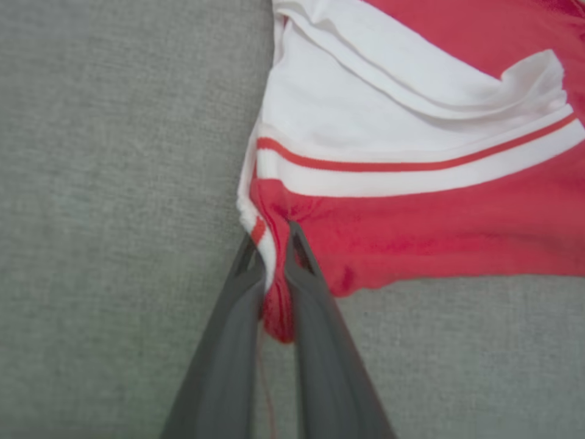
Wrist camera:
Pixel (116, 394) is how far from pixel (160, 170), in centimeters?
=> around 7.7 centimeters
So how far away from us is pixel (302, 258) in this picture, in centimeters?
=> around 9.0 centimeters
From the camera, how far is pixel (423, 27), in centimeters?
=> around 14.9 centimeters
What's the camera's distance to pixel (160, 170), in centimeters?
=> around 10.9 centimeters
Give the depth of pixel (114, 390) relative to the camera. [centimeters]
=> around 9.4 centimeters
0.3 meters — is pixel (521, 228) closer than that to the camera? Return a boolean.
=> true
